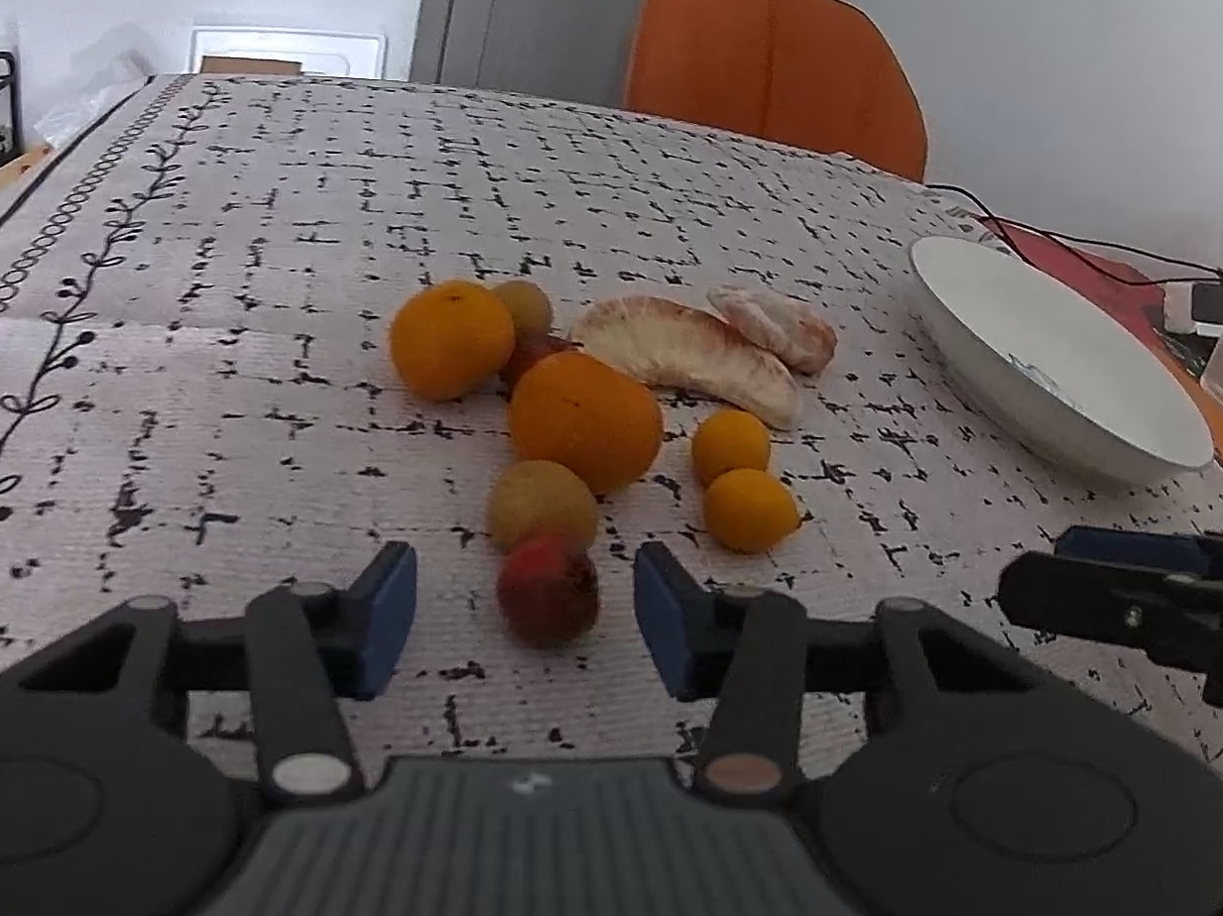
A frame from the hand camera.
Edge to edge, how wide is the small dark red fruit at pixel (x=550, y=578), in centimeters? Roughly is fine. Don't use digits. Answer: Two centimetres.
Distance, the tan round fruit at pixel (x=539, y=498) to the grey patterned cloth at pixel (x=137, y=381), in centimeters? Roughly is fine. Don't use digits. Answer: Thirteen centimetres.
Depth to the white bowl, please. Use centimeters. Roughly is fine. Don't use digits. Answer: Thirty-five centimetres.
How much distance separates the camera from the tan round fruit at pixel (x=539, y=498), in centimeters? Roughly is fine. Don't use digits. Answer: Eighteen centimetres.
